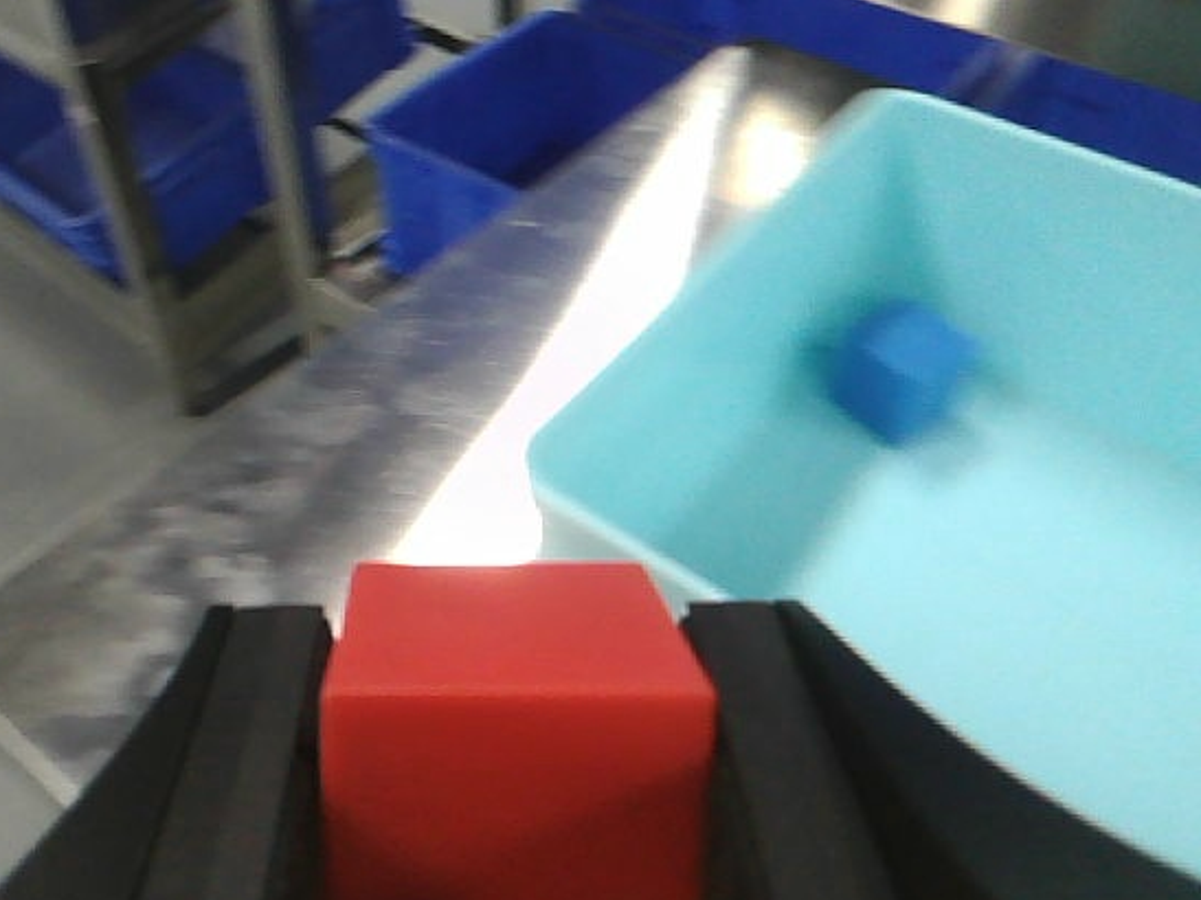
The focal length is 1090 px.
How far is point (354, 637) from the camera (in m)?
0.10
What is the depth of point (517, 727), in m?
0.09
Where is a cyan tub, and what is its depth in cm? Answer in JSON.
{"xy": [1072, 617], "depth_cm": 36.0}
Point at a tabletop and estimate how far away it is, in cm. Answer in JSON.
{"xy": [348, 462], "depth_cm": 41.1}
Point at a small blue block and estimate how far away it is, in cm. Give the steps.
Location: (896, 369)
Edge pixels: (857, 425), (940, 314)
Apparent size = sqrt((940 - 857)^2 + (425 - 314)^2) = 139 px
Physical size ≈ 5.2 cm
Depth = focal length * physical size / apparent size = 1090 * 5.2 / 139 = 40.8 cm
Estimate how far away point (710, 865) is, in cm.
9.6
